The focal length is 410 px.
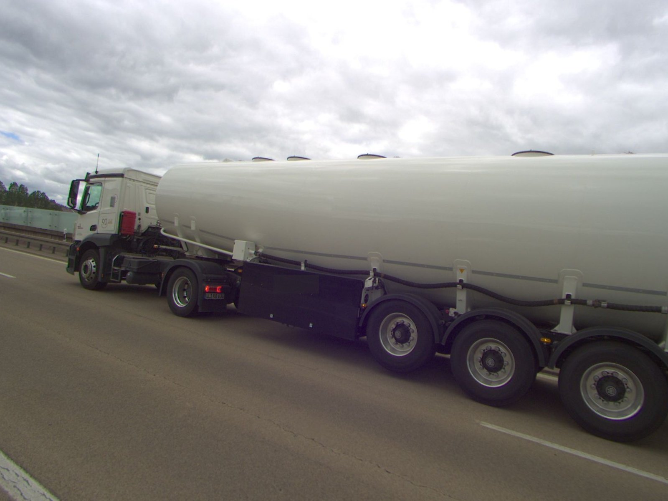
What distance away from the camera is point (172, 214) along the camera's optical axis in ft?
30.9

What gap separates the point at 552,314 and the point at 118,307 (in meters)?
8.07

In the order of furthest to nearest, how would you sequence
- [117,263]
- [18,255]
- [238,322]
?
[18,255]
[117,263]
[238,322]

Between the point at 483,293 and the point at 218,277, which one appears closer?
the point at 483,293

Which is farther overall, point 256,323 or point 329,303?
point 256,323

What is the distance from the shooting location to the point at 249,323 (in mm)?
8728

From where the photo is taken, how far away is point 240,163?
30.1 feet

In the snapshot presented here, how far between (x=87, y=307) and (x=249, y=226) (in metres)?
3.60

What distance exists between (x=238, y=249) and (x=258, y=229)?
987 millimetres

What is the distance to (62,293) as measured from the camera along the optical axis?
9.59 meters

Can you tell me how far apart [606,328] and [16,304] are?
9513mm

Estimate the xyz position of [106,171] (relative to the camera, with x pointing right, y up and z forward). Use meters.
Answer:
(-5.74, 1.91, 10.72)

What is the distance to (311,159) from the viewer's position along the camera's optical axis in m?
8.14

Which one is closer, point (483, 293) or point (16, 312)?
point (483, 293)

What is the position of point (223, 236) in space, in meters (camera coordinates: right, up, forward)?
(-2.25, 0.27, 8.52)

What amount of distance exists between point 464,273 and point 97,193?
9.69 m

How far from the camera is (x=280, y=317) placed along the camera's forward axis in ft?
22.9

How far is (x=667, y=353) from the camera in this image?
5564 millimetres

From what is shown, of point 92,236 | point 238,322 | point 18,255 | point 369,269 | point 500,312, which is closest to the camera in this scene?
point 500,312

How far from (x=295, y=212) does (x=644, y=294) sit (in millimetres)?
5078

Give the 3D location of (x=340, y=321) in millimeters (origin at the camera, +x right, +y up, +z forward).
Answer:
(96, -1074, 6456)

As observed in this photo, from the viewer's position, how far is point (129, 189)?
9986mm

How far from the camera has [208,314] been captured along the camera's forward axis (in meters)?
7.94
